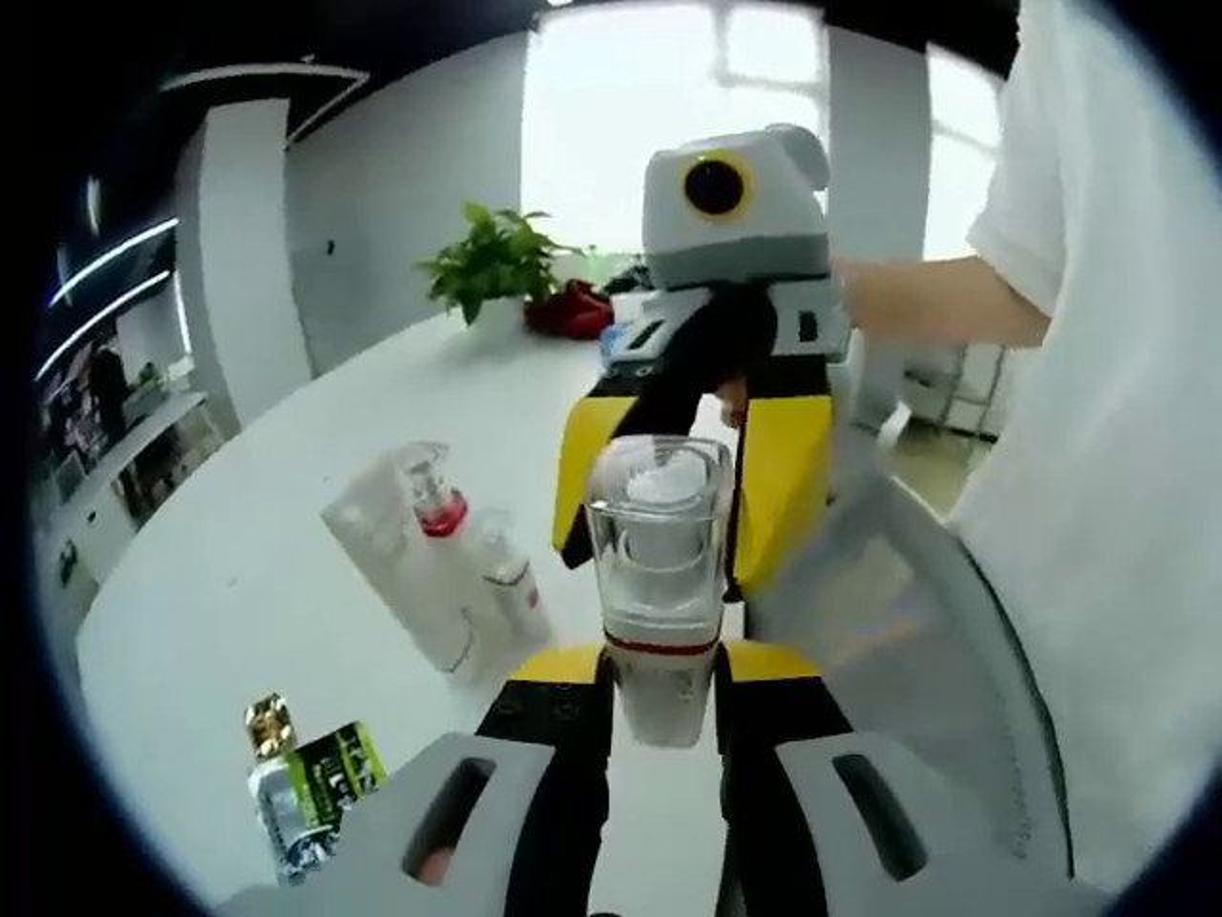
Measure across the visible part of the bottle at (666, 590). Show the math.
Actual span ≈ 2.7 cm
Opposite edges: (598, 587), (724, 594)
Span in the image = √((724 − 598)² + (594 − 587)²) = 126 px
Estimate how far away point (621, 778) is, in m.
0.209
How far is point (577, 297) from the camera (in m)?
0.953
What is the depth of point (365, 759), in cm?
18.5
